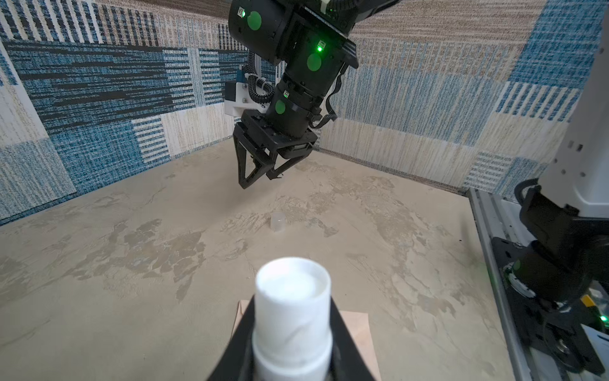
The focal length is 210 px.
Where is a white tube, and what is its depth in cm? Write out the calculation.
Position in the image: (292, 334)
Edge pixels: (255, 319), (329, 319)
Size in the image = 329 - 255 = 74 px
Real size ≈ 2.2 cm
Depth = focal length · real size / size in the image = 210 · 2.2 / 74 = 6.2 cm
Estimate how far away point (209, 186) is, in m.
0.487
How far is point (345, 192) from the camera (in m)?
0.510
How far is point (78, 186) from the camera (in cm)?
45.1
